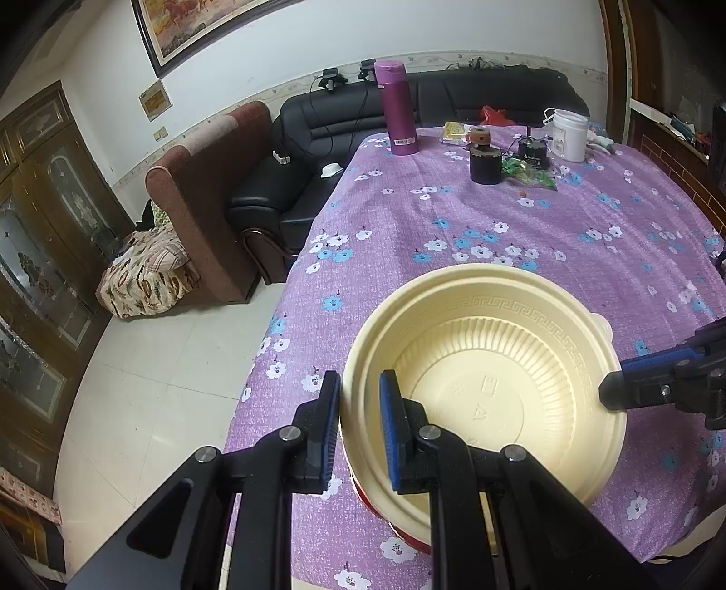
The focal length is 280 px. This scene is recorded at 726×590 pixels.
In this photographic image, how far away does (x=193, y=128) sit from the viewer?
1513mm

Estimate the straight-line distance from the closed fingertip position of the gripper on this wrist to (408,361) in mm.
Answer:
34

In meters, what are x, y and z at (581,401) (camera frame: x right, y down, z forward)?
(0.120, 0.053, 0.111)

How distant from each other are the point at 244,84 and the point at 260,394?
1.988 meters

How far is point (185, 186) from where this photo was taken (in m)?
0.926

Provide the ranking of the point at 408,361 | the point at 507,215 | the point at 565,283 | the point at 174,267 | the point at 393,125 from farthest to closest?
1. the point at 174,267
2. the point at 393,125
3. the point at 507,215
4. the point at 565,283
5. the point at 408,361

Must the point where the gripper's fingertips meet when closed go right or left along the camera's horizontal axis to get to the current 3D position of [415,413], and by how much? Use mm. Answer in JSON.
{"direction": "right", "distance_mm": 19}

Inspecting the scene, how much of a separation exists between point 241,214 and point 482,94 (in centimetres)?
138.8

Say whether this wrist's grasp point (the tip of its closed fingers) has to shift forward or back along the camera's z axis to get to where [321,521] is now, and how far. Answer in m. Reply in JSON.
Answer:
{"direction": "forward", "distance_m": 0.028}

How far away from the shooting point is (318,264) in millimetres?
337

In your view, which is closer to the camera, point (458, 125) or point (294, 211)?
point (458, 125)

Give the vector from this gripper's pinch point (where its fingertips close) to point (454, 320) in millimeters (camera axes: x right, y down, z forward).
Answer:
(54, -26, 27)

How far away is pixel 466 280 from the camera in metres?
0.145

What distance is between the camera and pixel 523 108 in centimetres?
102.5

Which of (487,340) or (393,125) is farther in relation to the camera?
(393,125)

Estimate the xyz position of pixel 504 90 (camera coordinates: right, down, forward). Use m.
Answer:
(0.753, -1.135, 1.000)

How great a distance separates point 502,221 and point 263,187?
1.178 metres

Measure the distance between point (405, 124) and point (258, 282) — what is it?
1.278 metres

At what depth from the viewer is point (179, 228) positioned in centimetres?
105.5

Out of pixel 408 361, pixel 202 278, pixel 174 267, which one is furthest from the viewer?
pixel 202 278

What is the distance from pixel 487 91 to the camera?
1.028 m

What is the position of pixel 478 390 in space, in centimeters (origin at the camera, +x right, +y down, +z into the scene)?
(6.8, 5.0, 14.7)

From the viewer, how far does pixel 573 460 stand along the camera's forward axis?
0.094 meters

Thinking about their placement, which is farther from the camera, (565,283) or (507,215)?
(507,215)

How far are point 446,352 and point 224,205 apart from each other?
4.434 ft

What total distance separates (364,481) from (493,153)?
1.565 feet

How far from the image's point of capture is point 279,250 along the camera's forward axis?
4.362 ft
